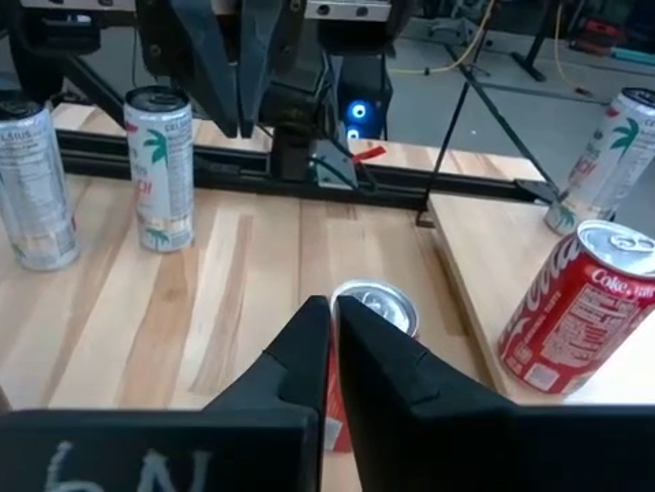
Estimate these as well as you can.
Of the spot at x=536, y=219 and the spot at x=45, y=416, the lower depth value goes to the spot at x=45, y=416.
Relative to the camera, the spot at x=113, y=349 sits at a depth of 35.4 cm.
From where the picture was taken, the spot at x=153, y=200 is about 40.6 cm away.
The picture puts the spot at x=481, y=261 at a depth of 45.7 cm.
